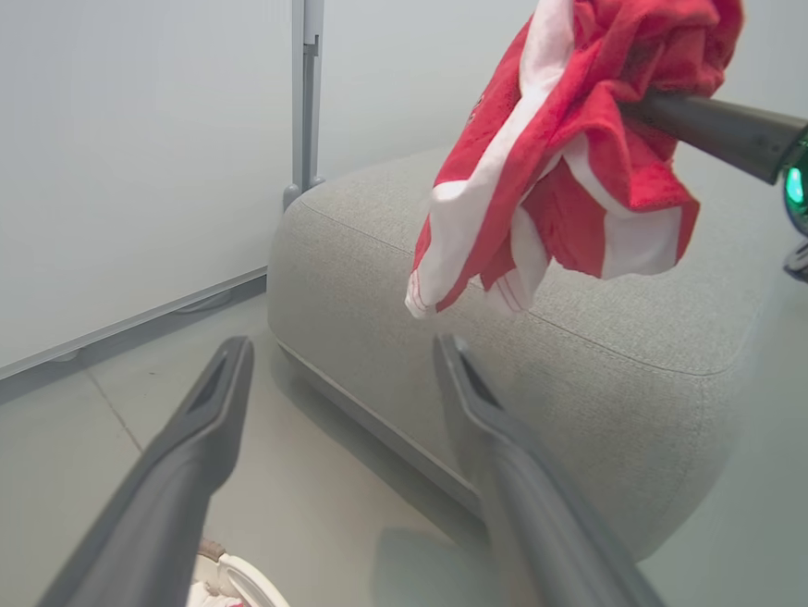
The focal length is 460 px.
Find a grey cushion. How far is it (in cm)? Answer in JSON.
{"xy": [616, 366], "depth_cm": 35.7}
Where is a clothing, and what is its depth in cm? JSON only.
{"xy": [558, 188], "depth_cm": 20.5}
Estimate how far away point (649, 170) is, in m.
0.179
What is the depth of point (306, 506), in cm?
57.8
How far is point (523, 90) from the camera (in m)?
0.191
